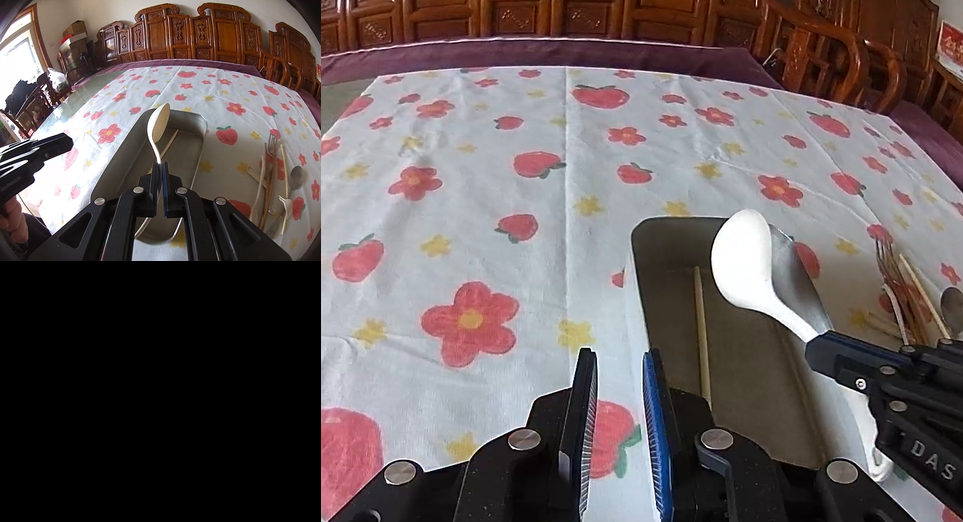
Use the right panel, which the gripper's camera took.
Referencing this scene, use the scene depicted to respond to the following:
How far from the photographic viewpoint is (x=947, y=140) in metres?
1.04

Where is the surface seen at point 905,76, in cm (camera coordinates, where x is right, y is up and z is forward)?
(63.3, 43.4, 74.9)

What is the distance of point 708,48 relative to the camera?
1.14 metres

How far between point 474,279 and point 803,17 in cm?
108.6

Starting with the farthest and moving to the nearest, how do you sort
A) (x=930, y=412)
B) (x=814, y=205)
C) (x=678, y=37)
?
1. (x=678, y=37)
2. (x=814, y=205)
3. (x=930, y=412)

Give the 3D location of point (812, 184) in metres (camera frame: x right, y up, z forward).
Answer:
(0.206, 0.092, 0.457)

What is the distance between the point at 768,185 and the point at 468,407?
14.64 inches

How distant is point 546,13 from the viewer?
1.06 meters

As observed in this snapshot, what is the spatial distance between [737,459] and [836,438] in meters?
0.20

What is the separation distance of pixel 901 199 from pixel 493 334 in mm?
535

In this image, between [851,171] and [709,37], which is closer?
[851,171]

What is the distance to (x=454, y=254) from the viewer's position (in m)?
0.30

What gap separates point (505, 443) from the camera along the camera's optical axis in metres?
0.07

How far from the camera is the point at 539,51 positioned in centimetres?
95.3

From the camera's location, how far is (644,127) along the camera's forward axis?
1.598ft

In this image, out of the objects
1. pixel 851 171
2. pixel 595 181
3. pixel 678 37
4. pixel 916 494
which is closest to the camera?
pixel 916 494

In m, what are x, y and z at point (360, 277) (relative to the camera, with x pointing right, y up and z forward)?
(-0.223, -0.014, 0.268)

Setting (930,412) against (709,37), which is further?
(709,37)

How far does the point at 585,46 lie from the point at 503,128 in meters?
0.72

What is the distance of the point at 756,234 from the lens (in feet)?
0.70

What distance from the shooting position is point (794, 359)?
0.28 m

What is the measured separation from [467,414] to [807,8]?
1.50 metres

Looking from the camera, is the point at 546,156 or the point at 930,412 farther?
the point at 546,156
